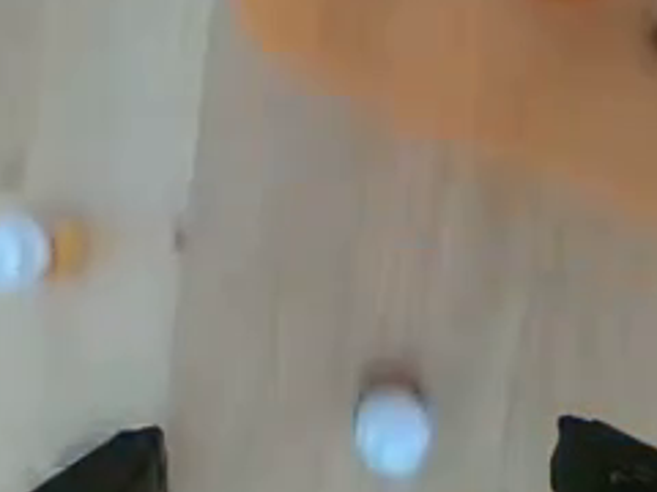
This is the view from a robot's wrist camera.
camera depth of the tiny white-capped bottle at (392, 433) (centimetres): 21
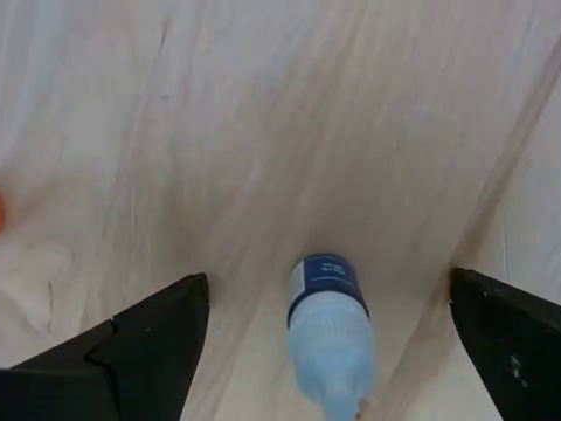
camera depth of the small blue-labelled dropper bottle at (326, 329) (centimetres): 8
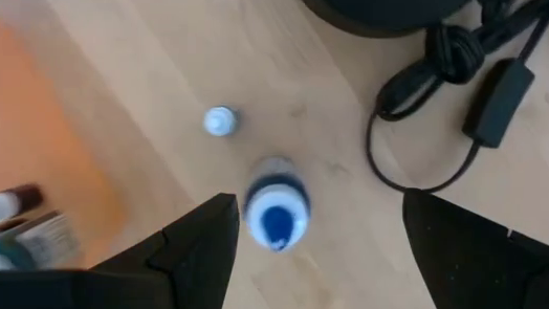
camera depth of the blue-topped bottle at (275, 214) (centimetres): 16
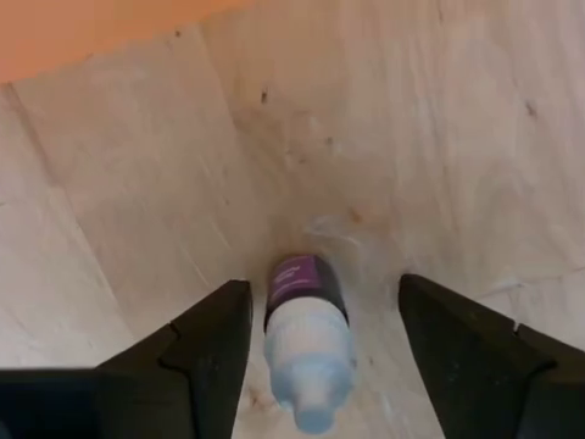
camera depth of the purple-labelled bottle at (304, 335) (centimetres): 7
